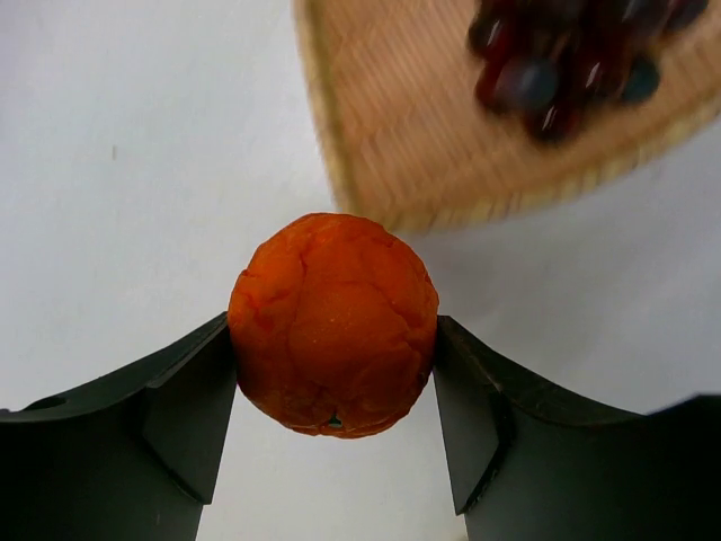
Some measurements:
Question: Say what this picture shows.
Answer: A gripper has its fingers around a wrinkled orange ball-shaped object above a pale surface, with a woven tray of dark round items behind it.

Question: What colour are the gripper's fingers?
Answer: Black or dark grey

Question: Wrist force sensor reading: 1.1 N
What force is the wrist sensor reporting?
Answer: 1.1 N

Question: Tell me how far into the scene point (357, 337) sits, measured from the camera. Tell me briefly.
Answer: That's 10.6 cm.

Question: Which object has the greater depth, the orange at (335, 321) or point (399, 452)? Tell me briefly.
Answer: Point (399, 452), I'd say.

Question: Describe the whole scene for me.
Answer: Two dark gripper fingers are on either side of a round, wrinkled orange object that looks like a fruit. Behind it is a pale, mostly bare surface. At the top right, a tan woven tray or basket holds a cluster of dark red, grape-like round things, all slightly blurry.

